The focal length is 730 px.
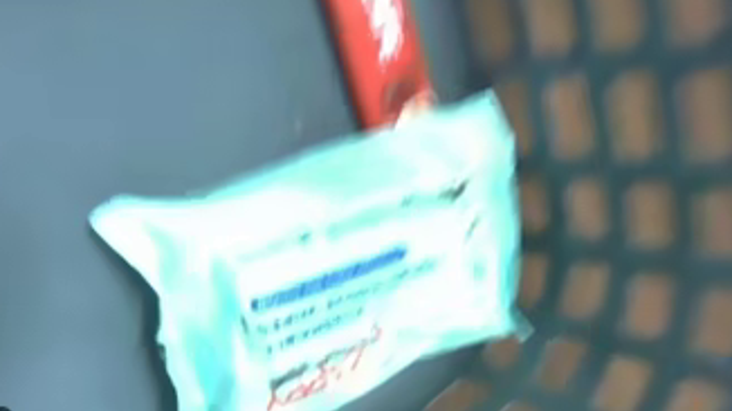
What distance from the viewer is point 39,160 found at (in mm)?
188

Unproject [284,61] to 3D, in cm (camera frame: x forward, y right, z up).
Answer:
(22.4, -2.5, 4.4)

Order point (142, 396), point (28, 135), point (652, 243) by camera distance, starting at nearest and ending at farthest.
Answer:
point (28, 135) → point (142, 396) → point (652, 243)

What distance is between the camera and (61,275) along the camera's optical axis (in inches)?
7.65

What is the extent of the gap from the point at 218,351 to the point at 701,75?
0.506 feet

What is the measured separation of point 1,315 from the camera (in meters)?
0.187

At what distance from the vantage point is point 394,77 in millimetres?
242

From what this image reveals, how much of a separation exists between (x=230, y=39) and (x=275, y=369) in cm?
9.6

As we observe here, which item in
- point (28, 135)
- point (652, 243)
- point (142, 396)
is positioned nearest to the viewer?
point (28, 135)

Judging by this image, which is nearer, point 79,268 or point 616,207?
point 79,268

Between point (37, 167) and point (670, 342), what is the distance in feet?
0.647

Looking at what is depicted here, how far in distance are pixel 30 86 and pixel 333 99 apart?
89 millimetres

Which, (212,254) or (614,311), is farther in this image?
(614,311)

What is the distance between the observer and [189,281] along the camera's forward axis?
201 millimetres

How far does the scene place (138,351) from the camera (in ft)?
0.672

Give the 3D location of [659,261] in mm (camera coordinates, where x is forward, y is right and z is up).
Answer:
(234, 96, -18)

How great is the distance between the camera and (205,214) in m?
0.208

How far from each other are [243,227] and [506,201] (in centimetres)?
9.9

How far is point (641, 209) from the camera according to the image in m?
0.232

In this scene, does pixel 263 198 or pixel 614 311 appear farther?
pixel 614 311

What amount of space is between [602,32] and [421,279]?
0.311ft

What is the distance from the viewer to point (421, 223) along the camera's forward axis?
232 mm

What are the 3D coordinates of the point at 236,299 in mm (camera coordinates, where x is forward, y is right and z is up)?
(204, -35, -26)
